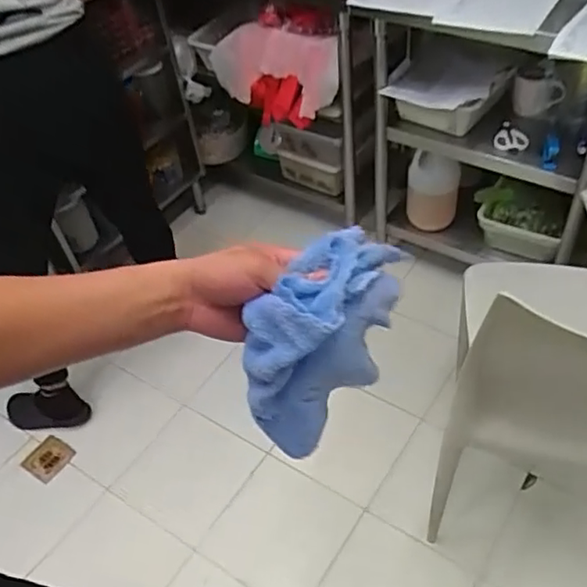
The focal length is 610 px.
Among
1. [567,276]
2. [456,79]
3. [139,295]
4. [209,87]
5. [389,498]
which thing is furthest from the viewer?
[209,87]

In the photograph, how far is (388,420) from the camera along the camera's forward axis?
152.8 centimetres

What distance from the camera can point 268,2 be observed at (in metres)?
1.610

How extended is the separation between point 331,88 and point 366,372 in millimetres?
1221

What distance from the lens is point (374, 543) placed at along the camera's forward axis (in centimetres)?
137.4

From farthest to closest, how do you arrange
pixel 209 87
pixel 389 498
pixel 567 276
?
pixel 209 87
pixel 389 498
pixel 567 276

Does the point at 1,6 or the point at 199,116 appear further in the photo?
the point at 199,116

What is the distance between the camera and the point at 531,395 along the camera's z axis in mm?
1030

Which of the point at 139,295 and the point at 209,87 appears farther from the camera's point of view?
the point at 209,87

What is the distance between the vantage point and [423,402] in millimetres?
1836

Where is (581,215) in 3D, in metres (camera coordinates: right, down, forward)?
(0.691, -0.186, 1.428)

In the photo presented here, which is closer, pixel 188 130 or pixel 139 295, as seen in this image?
pixel 139 295

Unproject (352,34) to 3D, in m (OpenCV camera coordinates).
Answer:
(0.148, -0.633, 1.521)

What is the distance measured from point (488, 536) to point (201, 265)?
1.130 meters

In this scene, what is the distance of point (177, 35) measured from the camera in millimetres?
1830

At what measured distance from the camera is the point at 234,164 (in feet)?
7.137

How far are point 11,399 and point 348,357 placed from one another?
1.474m

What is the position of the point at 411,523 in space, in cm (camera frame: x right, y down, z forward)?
(27.7, 54.1, 138.0)

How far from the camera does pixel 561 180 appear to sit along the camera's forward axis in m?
1.464

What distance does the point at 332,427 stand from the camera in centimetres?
153.7

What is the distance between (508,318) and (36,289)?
0.589 m

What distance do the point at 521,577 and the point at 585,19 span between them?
1196mm

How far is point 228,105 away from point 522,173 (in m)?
0.980
